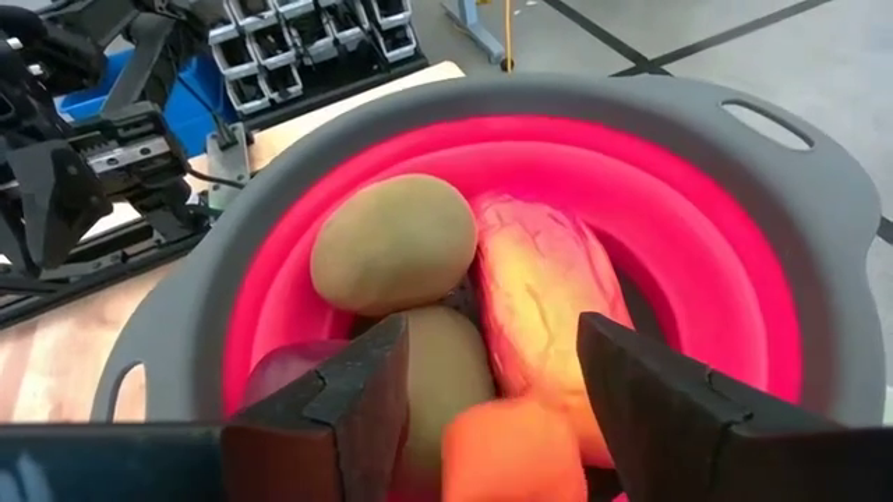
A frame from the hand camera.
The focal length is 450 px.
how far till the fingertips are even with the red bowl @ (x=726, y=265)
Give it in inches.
1.7
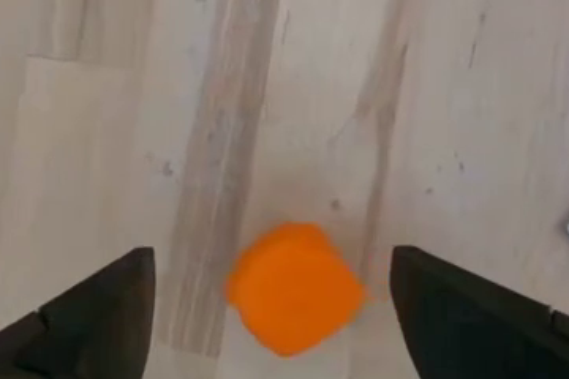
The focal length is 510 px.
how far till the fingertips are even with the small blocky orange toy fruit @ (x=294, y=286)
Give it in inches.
1.5
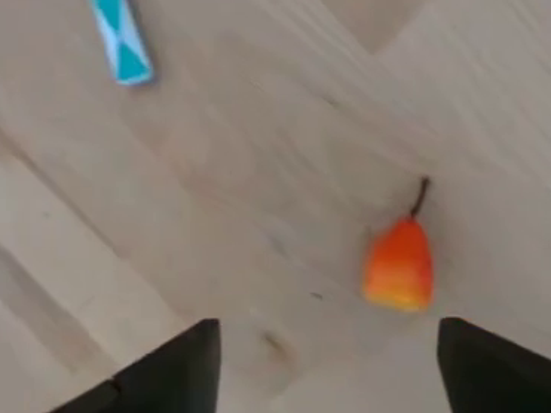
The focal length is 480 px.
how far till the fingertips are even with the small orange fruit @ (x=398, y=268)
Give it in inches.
2.7
